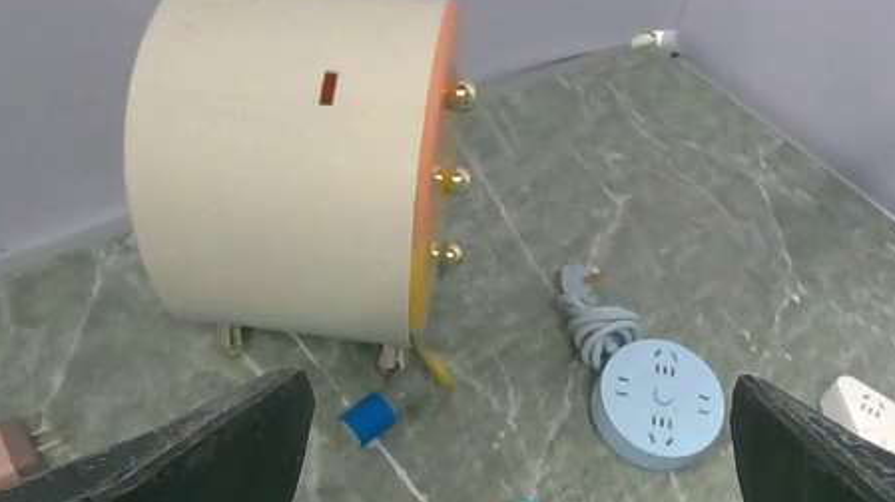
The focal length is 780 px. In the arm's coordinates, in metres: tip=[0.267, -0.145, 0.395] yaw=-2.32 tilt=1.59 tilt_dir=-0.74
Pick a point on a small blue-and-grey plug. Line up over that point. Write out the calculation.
Small blue-and-grey plug: pixel (369, 415)
Spot straight below the gripper: below the image
Error right in the image ≈ -0.073 m
Error up in the image ≈ 0.218 m
Image right, in the arm's axes = (cos(yaw), sin(yaw)) = (cos(-2.32), sin(-2.32)) = (-0.681, -0.732)
Image up, in the arm's axes = (-sin(yaw), cos(yaw)) = (0.732, -0.681)
Move = error right · image right + error up · image up = -0.073 · (-0.681, -0.732) + 0.218 · (0.732, -0.681) = (0.209, -0.095) m
Goal = tip + move = (0.267, -0.145) + (0.209, -0.095) = (0.476, -0.240) m
Distance to move = √(0.209² + (-0.095)²) = 0.230 m
Already lined up (within 0.02 m)? 0.230 ≥ 0.02, so no
